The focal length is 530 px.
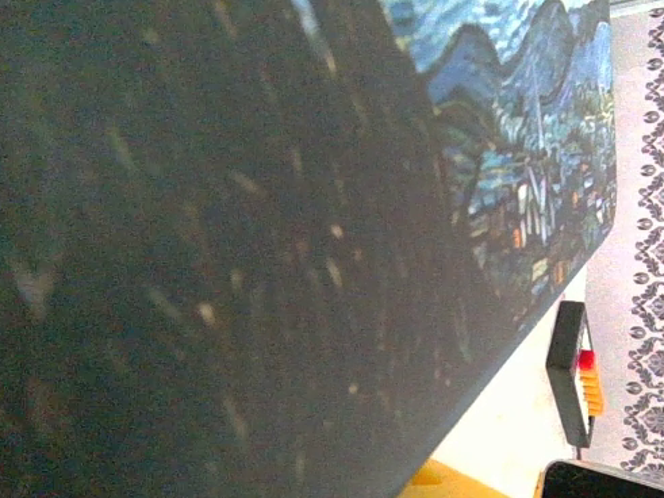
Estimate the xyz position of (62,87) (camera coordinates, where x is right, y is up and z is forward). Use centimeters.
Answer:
(-1.7, 1.0, 3.5)

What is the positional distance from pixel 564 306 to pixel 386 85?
0.434 meters

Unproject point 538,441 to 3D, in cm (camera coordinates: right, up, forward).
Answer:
(16.1, -14.9, 40.0)

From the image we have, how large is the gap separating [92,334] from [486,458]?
0.311 m

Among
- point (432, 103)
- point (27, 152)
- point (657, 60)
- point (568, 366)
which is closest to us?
point (27, 152)

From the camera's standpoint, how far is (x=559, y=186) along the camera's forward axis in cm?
8.5

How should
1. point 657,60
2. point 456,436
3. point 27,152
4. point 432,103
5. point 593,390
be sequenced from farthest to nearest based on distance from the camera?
point 657,60 → point 593,390 → point 456,436 → point 432,103 → point 27,152

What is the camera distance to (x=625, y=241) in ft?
1.914

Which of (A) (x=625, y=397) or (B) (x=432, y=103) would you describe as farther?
(A) (x=625, y=397)

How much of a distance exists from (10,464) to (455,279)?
0.156 feet

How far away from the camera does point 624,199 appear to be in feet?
1.940

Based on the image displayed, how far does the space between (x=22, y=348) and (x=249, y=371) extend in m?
0.017

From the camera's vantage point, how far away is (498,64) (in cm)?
6.7

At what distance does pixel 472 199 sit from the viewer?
0.065m

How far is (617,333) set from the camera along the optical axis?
22.56 inches

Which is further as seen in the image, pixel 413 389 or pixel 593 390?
pixel 593 390

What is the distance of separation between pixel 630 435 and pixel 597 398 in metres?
0.127

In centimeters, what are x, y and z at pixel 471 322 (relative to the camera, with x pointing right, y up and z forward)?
(1.8, -0.9, 6.7)

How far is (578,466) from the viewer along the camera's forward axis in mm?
161

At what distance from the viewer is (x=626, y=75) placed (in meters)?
0.610

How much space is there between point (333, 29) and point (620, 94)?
0.670 metres

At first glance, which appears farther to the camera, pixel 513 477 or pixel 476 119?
pixel 513 477

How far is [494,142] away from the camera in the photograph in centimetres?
6.8
